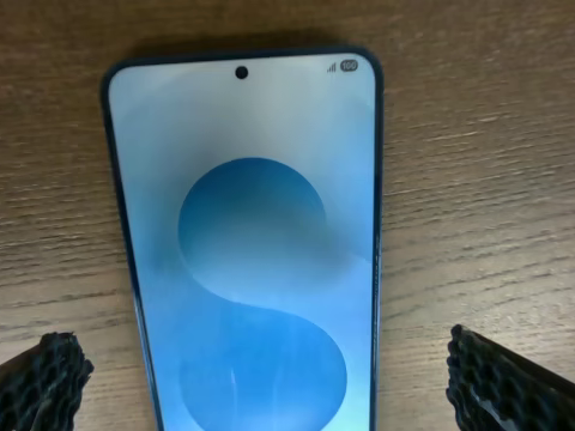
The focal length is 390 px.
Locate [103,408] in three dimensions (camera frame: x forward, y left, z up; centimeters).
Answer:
(13.5, 6.6, -6.9)

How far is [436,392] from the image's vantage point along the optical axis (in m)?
0.147

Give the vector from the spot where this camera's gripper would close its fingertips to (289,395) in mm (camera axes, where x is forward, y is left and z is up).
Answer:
(36, -6, -27)

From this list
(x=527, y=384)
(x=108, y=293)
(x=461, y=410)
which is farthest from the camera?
(x=108, y=293)

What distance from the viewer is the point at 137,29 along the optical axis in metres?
0.104

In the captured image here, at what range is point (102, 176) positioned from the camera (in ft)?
0.373

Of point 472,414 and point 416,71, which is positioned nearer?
point 472,414

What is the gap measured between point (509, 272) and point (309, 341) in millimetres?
73

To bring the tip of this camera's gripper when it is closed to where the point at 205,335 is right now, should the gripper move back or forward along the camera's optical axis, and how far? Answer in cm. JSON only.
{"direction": "forward", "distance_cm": 2.8}

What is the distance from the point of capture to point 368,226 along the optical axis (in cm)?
11.8

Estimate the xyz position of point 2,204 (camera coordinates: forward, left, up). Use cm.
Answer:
(11.3, 8.6, 0.3)

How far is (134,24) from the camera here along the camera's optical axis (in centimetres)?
10.4

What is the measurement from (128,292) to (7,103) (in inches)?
2.59

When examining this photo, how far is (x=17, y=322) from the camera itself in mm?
123

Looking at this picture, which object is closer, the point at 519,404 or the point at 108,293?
the point at 519,404

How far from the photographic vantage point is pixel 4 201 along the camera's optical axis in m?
0.113

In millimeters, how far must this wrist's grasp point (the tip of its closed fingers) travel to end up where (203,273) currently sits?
34

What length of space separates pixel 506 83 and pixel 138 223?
117mm

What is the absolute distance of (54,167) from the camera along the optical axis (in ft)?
0.366

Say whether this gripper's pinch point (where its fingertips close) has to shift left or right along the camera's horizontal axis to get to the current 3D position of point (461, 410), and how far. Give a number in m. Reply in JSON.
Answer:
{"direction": "right", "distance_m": 0.048}

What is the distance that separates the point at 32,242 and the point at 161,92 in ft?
0.206

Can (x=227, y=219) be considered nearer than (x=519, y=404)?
No

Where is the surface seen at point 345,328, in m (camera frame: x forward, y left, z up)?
(0.127, -0.019, -0.037)

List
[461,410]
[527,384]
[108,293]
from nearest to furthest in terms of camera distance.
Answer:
[527,384] < [461,410] < [108,293]

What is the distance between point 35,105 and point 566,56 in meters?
0.156

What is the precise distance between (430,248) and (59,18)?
5.11 inches

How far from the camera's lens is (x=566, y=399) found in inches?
2.51
